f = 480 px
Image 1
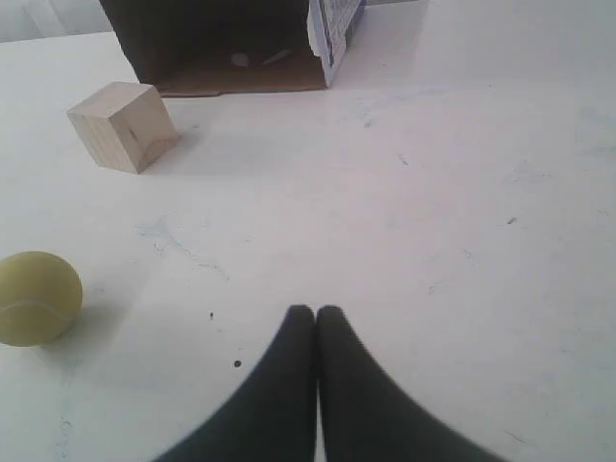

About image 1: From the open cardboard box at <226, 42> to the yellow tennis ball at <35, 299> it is 19.2 in.
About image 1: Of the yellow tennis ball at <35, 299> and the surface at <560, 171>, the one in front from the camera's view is the yellow tennis ball at <35, 299>.
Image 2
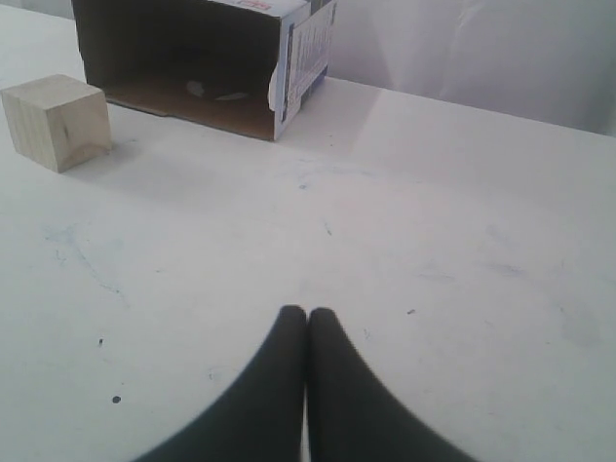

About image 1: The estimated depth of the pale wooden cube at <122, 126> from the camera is 17.0 in.
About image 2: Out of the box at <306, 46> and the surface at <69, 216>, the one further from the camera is the box at <306, 46>.
